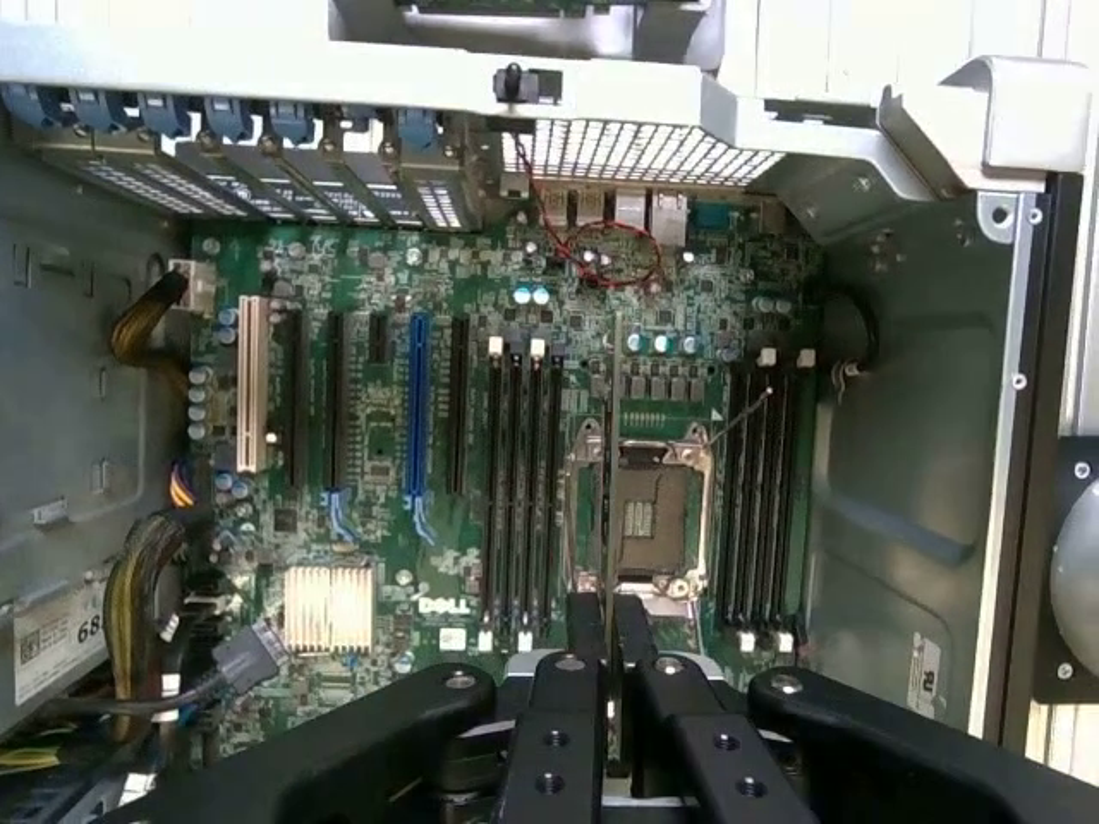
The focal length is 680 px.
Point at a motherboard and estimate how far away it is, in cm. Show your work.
Location: (414, 399)
Edge pixels: (206, 488), (810, 463)
Apparent size = sqrt((810 - 206)^2 + (488 - 463)^2) = 605 px
Physical size: about 31.5 cm
Depth = focal length * physical size / apparent size = 680 * 31.5 / 605 = 35.4 cm
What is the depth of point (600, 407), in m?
0.352
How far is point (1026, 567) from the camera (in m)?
0.213
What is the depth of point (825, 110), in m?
0.215
